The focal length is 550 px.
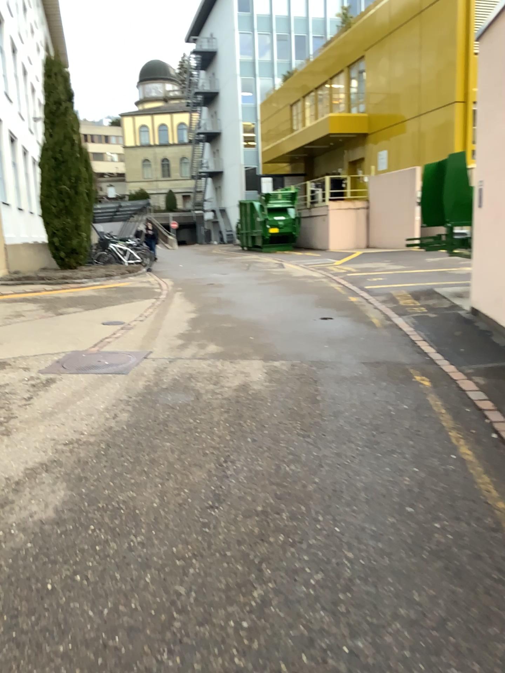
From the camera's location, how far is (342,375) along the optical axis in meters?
4.73

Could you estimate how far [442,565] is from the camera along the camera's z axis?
7.37 ft

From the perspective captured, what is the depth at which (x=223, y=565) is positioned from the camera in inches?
88.5

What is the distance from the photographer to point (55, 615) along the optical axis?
1975mm

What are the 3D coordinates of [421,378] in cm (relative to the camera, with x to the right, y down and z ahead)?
(141, 41, 461)

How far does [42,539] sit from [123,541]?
370 mm

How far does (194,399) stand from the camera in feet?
13.8

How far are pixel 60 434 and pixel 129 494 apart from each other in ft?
3.31

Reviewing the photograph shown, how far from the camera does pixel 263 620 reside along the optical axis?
6.39ft

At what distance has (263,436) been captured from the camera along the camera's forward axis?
3525 millimetres

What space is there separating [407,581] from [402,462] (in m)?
1.05

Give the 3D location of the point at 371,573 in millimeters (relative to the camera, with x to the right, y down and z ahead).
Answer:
(474, 969, 2199)

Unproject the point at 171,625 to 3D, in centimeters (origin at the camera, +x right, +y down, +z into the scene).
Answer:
(-28, 103, 192)

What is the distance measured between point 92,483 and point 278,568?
1.19 metres

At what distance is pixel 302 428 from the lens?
3.65 metres

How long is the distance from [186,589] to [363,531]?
84cm

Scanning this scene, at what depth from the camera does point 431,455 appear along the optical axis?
3.24 meters

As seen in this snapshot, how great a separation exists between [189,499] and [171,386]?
71.7 inches
